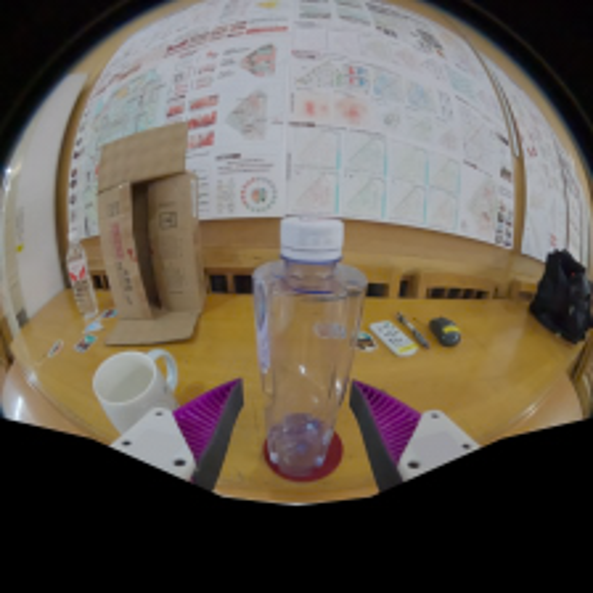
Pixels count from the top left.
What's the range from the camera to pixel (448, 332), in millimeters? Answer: About 386mm
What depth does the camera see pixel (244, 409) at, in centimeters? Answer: About 27.1cm
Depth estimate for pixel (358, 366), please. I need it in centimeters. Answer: About 35.2cm
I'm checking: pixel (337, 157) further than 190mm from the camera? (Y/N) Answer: Y
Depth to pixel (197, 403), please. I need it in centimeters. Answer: About 11.2cm
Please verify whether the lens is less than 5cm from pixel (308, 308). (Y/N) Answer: N
